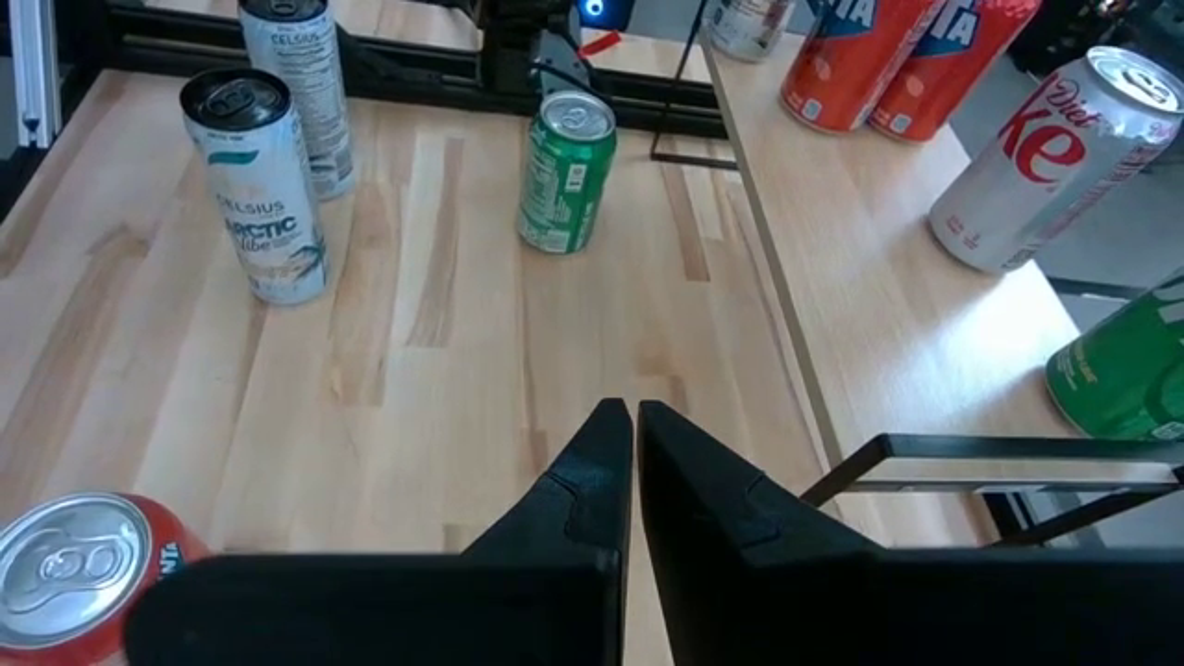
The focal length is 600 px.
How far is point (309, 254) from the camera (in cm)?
40.4
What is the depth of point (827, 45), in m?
0.391
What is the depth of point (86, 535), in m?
0.230
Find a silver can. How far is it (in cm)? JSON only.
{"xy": [235, 100], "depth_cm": 32.2}
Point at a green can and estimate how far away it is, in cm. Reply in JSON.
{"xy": [574, 128], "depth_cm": 42.0}
